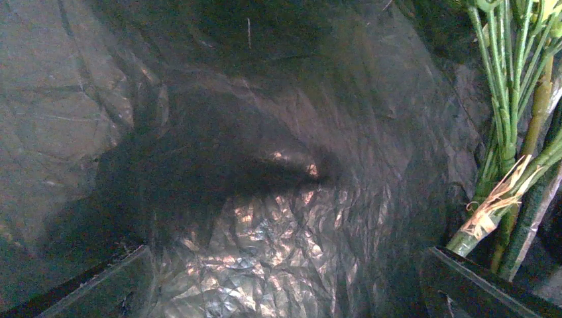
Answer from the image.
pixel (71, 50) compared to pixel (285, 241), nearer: pixel (71, 50)
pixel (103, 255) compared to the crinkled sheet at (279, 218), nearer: pixel (103, 255)
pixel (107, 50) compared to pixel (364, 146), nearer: pixel (107, 50)
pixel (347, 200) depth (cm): 13.7
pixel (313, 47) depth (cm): 12.5
